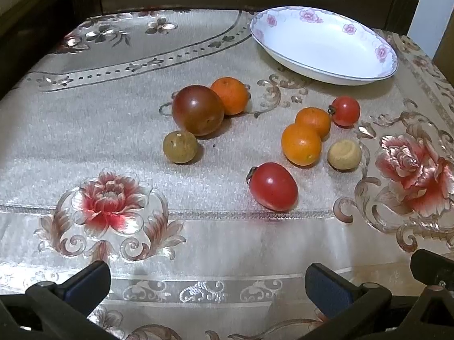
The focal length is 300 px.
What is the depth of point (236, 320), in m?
0.164
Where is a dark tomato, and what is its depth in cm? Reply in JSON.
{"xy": [198, 109], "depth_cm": 21.9}
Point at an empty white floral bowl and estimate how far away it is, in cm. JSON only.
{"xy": [323, 45], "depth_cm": 32.9}
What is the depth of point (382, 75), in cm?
26.3
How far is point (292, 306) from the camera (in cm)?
16.8
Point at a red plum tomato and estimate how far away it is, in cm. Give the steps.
Pixel: (273, 186)
Edges: (258, 165), (288, 211)
Span in the image = √((288 − 258)² + (211 − 165)²) = 55 px
Physical span ≈ 3.7 cm
Distance from the camera = focal length × physical span / span in the image = 300 × 3.7 / 55 = 20.2 cm
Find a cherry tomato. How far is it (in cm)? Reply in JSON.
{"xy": [346, 111], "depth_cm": 24.3}
